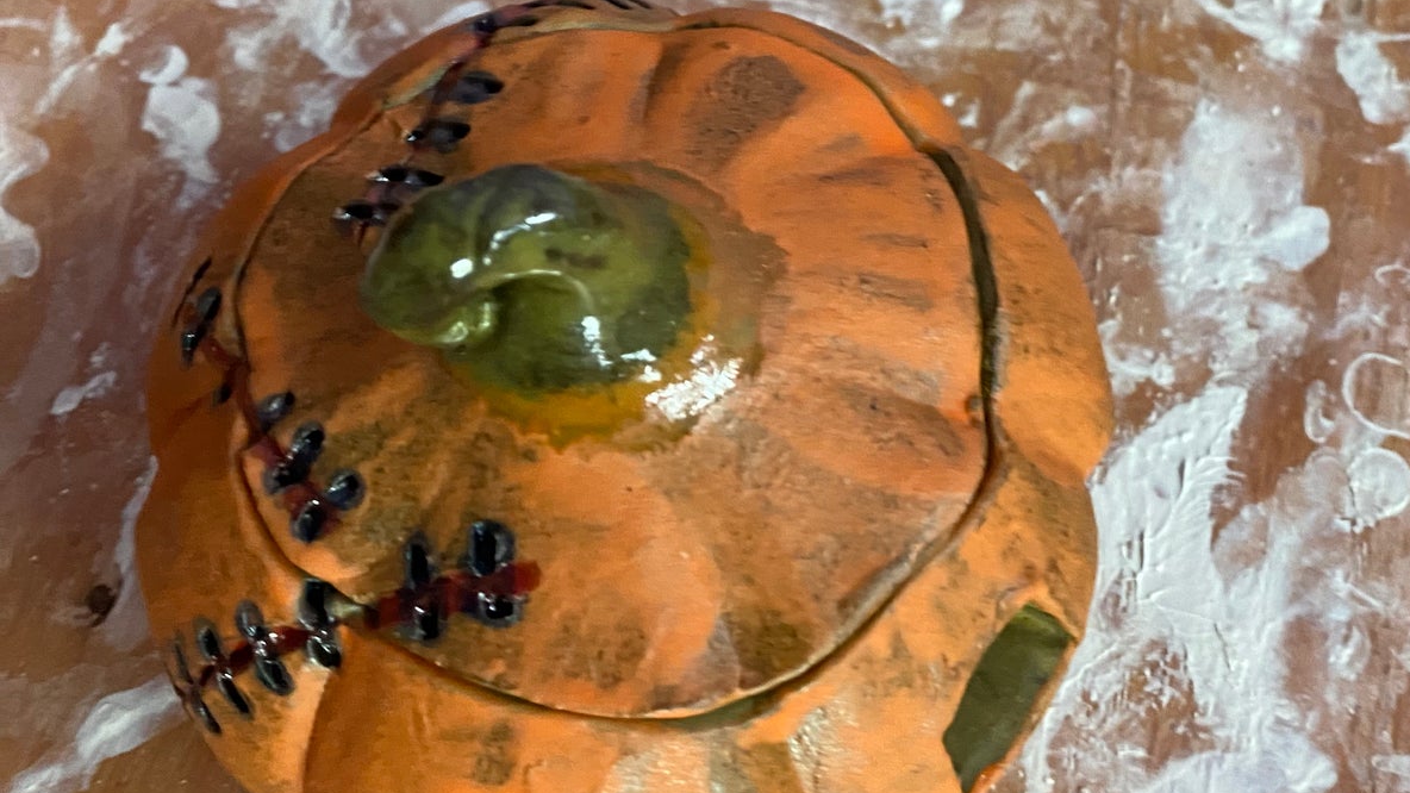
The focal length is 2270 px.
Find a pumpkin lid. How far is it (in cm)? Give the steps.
Pixel: (621, 358)
Endpoints: (249, 373), (978, 344)
Apparent size = √((978 − 249)² + (373 − 344)²) = 730 px
Physical size ≈ 8.5 cm
Distance from the camera = focal length × physical size ÷ apparent size = 2270 × 8.5 ÷ 730 = 26.4 cm
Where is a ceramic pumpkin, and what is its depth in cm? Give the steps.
Pixel: (621, 470)
Endpoints: (193, 712), (1054, 230)
Apparent size = √((1054 − 193)² + (712 − 230)²) = 987 px
Physical size ≈ 11.8 cm
Distance from the camera = focal length × physical size ÷ apparent size = 2270 × 11.8 ÷ 987 = 27.1 cm
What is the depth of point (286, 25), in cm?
37.7
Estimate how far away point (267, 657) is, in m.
0.27
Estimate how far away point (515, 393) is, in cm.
25.2
